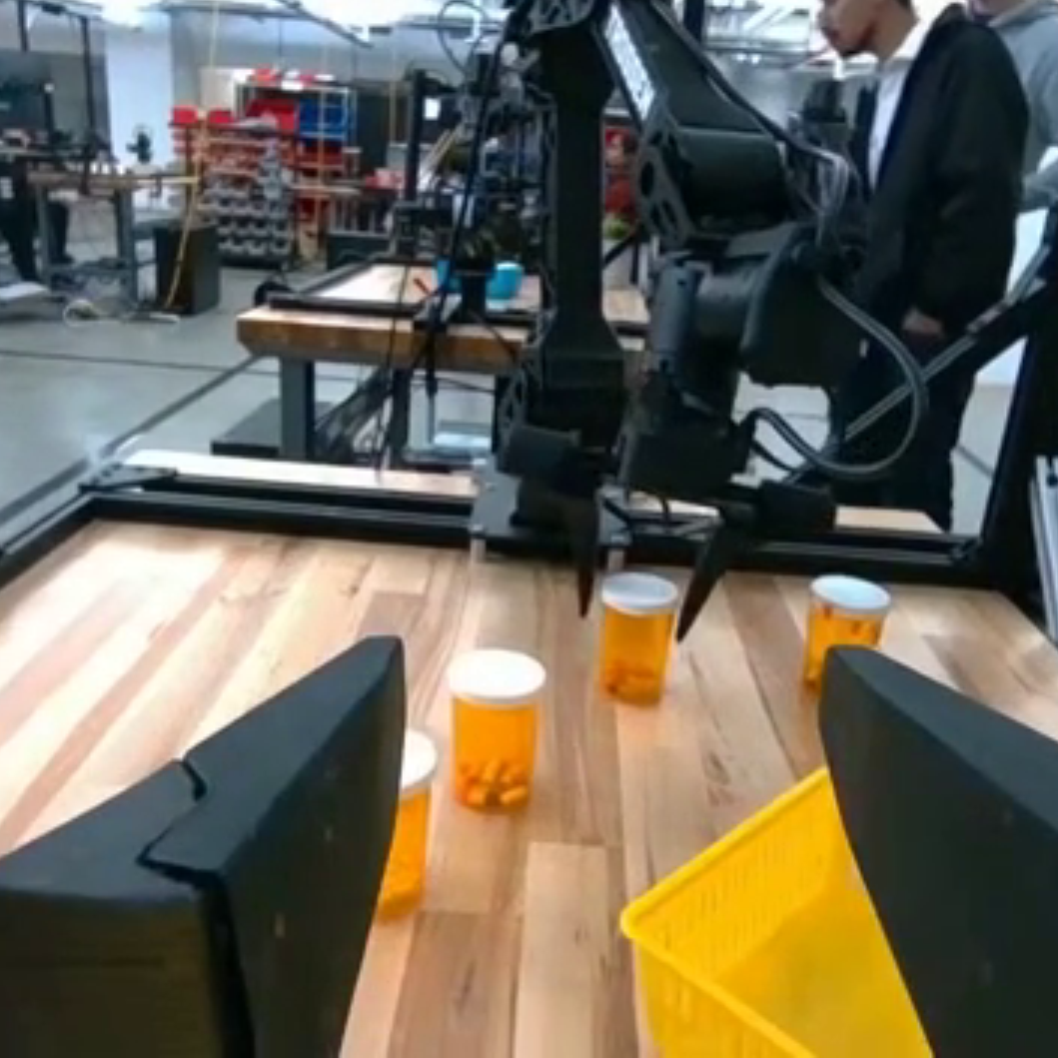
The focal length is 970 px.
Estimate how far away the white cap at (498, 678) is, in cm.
44.9
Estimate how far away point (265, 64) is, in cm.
428.5
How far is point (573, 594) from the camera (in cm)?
70.2
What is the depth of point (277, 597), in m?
0.66
